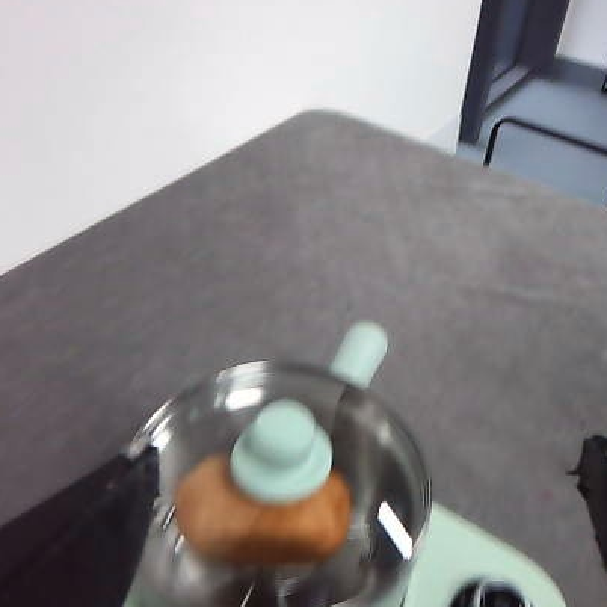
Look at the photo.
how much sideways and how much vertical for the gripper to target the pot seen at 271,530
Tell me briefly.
Approximately 50 millimeters to the left and 155 millimeters down.
